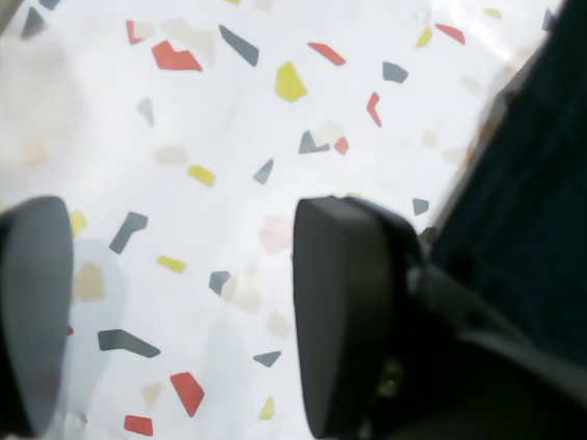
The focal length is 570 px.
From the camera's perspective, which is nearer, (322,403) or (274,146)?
(322,403)

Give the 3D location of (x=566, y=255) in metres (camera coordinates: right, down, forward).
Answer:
(0.105, 0.015, 0.243)

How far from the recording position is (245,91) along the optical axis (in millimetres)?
192

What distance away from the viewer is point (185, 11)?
183 mm

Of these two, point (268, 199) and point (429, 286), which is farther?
point (268, 199)

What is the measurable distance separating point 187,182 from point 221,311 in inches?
1.73

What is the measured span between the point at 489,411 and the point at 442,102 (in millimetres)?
169

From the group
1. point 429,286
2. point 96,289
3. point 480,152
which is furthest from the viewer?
point 480,152

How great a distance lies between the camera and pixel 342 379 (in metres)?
0.086

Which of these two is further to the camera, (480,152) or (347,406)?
(480,152)

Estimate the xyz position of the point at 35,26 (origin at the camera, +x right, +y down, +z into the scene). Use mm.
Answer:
(-74, -56, 157)

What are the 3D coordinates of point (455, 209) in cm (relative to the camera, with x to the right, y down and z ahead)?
(5.8, -0.3, 22.3)

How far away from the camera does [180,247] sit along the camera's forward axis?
180 mm

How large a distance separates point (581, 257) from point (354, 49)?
124 millimetres

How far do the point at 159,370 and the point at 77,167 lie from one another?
69 mm

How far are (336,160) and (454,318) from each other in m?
0.131

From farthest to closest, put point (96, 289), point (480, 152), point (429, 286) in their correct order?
1. point (480, 152)
2. point (96, 289)
3. point (429, 286)

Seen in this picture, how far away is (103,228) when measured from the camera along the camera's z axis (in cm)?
16.8

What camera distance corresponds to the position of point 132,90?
6.84 inches

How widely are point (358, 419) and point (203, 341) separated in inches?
3.91

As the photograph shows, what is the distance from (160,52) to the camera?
0.179m

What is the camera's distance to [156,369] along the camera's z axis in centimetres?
17.2

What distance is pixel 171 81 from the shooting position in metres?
0.180
